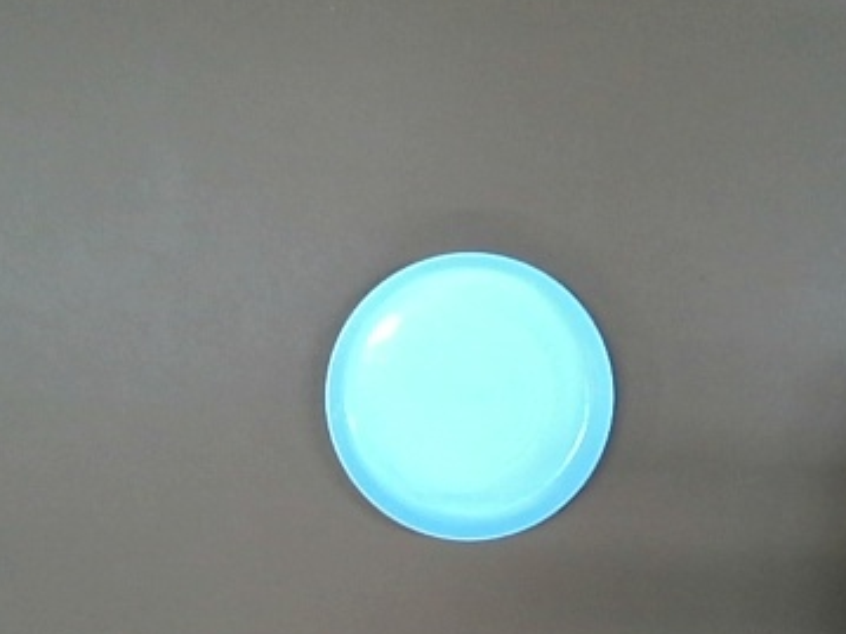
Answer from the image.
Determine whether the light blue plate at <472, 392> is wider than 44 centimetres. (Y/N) N.
